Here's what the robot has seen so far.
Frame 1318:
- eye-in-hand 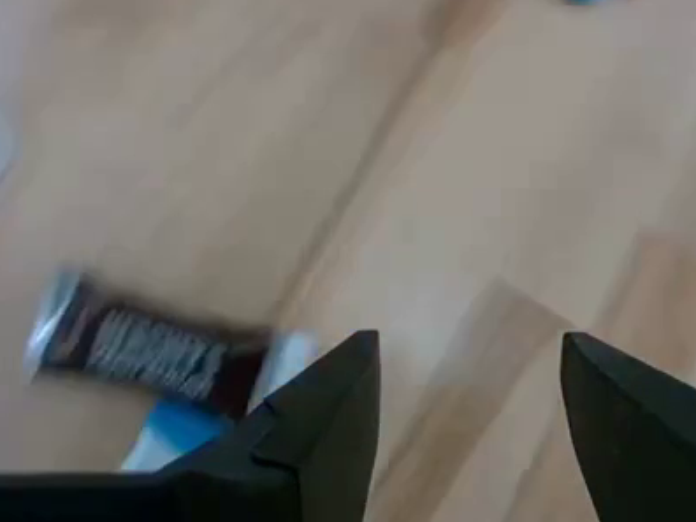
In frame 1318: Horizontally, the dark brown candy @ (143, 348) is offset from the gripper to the left.
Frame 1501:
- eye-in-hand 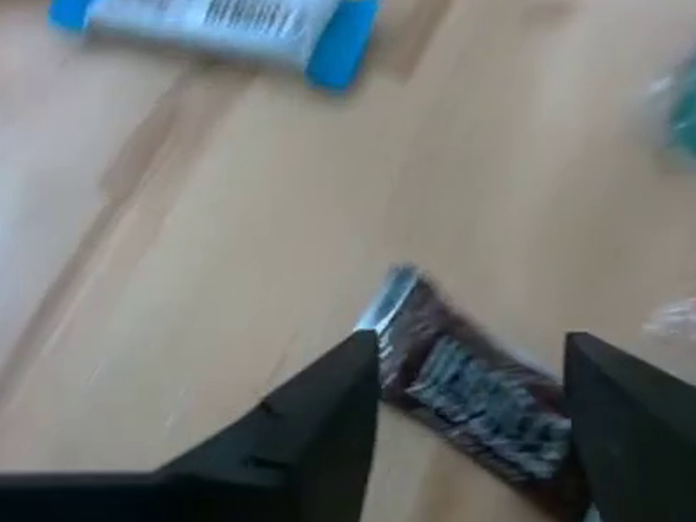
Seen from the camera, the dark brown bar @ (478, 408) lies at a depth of one hundred twenty-six millimetres.
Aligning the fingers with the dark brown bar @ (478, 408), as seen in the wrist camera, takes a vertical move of twenty millimetres down.
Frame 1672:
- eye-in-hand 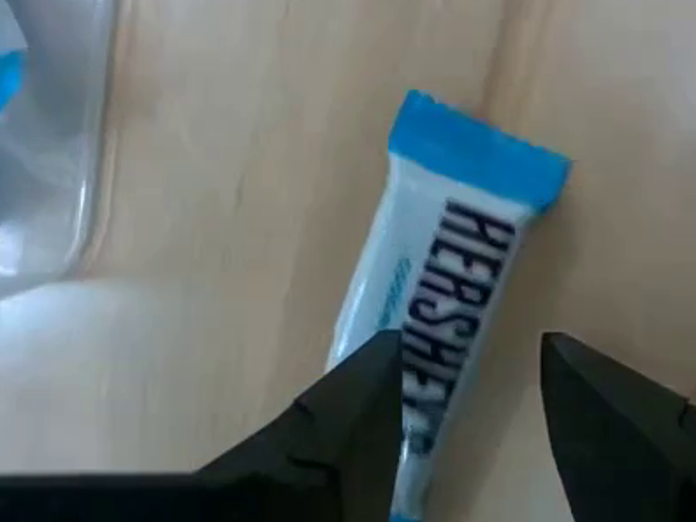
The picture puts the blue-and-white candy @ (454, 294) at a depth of one hundred six millimetres.
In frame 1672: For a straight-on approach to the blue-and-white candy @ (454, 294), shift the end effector four millimetres to the left and twelve millimetres up.
